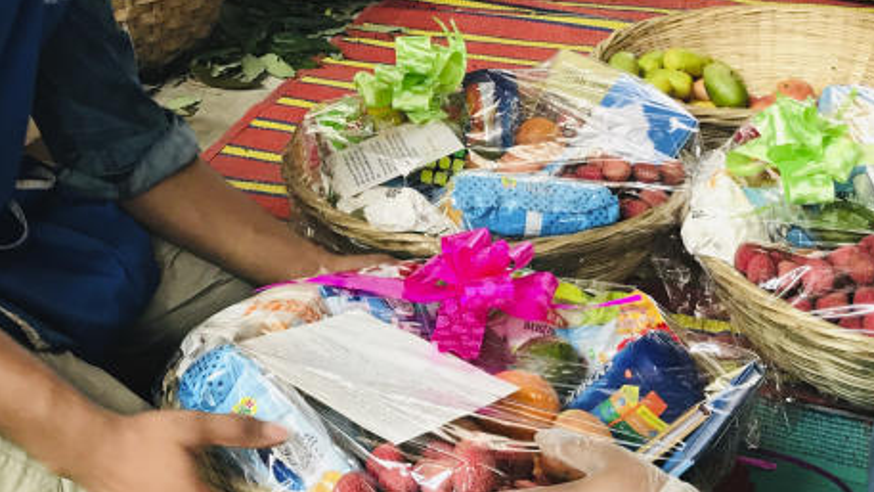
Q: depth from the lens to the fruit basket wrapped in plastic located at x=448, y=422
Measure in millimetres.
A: The distance from the camera to the fruit basket wrapped in plastic located at x=448, y=422 is 1178 millimetres.
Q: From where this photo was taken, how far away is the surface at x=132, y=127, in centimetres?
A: The surface at x=132, y=127 sits 147.7 centimetres from the camera.
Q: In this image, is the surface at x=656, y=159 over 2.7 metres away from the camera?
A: no
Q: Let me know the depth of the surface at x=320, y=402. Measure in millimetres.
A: The camera is separated from the surface at x=320, y=402 by 1218 millimetres.
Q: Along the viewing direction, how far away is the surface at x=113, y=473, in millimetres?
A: From where the picture was taken, the surface at x=113, y=473 is about 1121 millimetres away.
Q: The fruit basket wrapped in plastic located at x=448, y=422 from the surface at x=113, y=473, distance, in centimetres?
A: distance from the fruit basket wrapped in plastic located at x=448, y=422 to the surface at x=113, y=473 is roughly 24.1 centimetres
